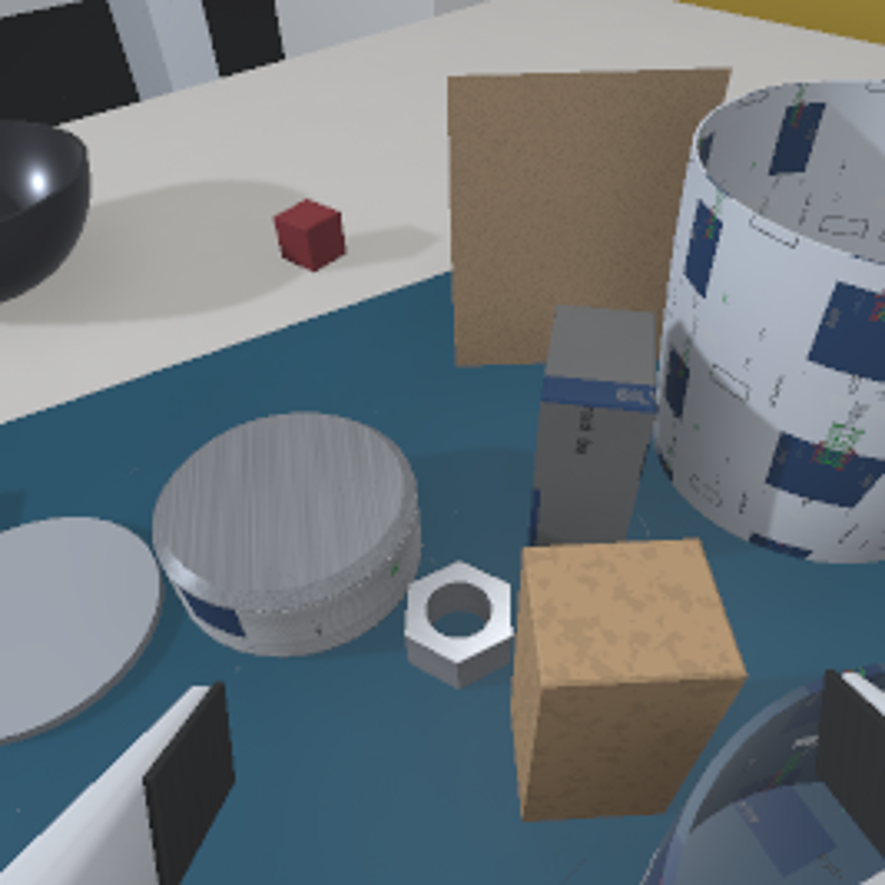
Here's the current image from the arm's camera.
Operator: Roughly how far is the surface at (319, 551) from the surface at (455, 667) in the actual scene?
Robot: Around 53 mm.
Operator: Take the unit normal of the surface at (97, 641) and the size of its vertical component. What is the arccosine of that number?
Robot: Around 0 deg.
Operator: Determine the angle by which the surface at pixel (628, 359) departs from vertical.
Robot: Around 90 deg.
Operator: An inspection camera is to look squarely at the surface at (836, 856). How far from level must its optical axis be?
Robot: Around 90 deg.
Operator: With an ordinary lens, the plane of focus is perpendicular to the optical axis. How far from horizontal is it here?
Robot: Around 47 deg.
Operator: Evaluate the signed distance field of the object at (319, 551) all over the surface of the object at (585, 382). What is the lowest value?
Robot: Around 37 mm.
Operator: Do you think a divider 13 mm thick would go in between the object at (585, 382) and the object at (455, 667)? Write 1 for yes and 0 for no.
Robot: 1
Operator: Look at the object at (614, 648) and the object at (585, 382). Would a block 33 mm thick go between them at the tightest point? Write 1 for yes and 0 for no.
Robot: 1
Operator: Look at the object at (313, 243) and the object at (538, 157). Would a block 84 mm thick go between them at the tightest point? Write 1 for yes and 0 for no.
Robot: 0
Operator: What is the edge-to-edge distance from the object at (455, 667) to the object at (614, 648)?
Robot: Around 13 mm.
